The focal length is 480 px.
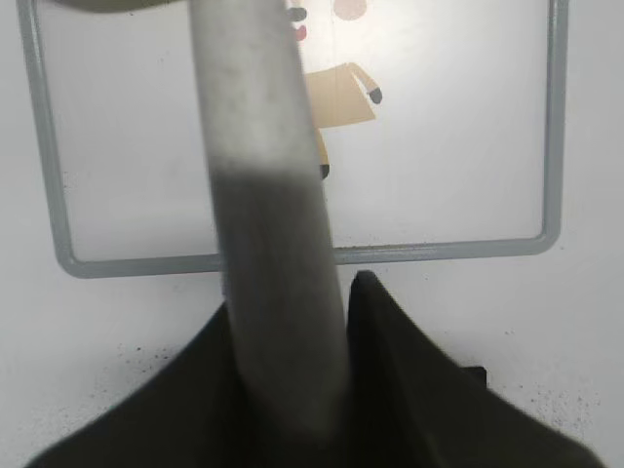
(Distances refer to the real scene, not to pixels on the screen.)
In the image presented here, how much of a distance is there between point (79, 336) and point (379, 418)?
19.2 centimetres

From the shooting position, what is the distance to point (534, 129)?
0.203 meters

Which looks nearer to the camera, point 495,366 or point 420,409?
point 420,409

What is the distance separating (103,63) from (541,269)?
0.212 m

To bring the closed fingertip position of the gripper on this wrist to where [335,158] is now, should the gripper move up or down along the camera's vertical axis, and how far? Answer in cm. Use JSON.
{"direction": "up", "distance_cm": 5.0}

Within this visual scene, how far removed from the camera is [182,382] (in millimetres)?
75

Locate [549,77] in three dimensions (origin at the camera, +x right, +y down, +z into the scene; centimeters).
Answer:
(9.8, -5.8, 20.1)

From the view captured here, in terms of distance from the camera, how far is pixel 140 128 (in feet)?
0.682

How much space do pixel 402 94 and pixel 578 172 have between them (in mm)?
84

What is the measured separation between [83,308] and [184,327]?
1.92 inches

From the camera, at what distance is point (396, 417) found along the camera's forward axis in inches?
2.78

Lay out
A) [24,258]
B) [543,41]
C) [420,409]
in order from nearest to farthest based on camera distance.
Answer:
[420,409], [543,41], [24,258]

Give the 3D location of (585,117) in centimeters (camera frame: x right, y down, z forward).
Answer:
(11.5, -4.2, 20.4)

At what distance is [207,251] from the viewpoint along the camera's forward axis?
0.712 ft

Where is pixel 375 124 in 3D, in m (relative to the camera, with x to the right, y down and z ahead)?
(0.026, -0.039, 0.205)

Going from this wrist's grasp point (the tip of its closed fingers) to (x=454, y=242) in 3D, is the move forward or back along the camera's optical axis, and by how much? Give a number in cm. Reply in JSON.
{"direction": "forward", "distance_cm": 9.4}

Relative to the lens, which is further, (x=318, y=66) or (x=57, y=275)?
(x=57, y=275)

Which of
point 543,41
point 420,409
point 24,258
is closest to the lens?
point 420,409

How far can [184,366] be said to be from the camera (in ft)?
0.262

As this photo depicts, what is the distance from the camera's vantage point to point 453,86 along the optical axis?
0.659 ft

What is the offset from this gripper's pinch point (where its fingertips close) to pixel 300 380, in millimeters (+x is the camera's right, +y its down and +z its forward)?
(-1, 1, -44)

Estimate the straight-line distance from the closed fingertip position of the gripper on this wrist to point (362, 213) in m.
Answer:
0.097

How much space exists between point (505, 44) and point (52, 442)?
28.4cm

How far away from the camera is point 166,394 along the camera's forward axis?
7.2 centimetres

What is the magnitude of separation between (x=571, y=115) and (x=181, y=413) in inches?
7.88

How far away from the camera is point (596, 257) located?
0.708 ft

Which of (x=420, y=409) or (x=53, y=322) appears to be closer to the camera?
(x=420, y=409)
